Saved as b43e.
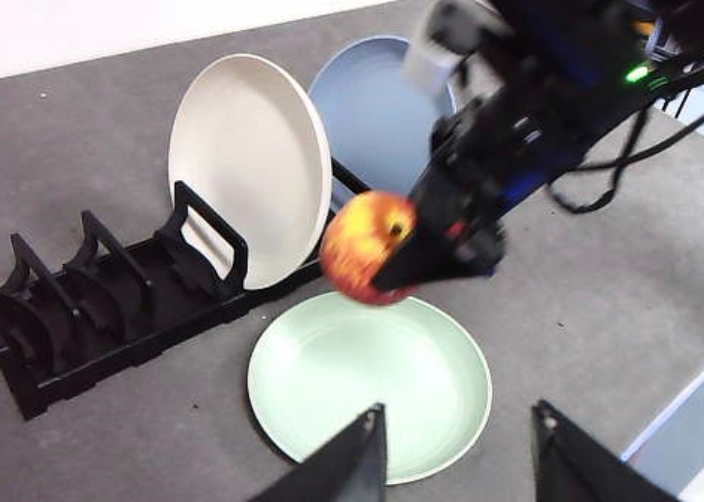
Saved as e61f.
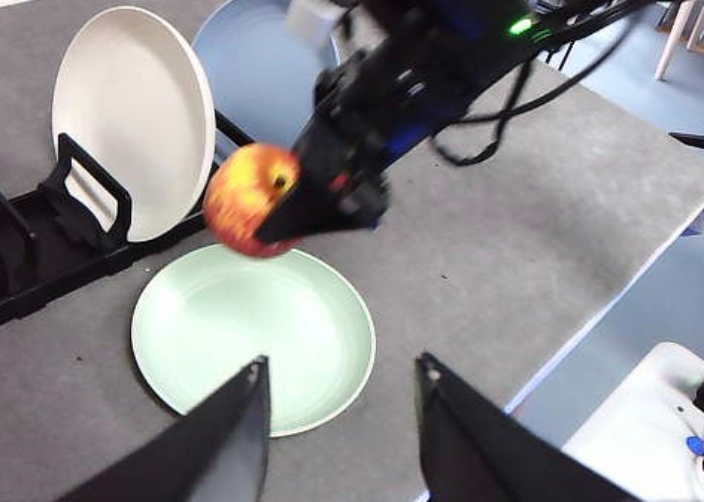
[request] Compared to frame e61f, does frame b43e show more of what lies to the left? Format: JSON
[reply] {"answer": "yes"}
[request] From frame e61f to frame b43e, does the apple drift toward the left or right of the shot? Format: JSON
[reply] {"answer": "right"}
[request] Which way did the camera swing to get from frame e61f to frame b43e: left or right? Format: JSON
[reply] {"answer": "left"}
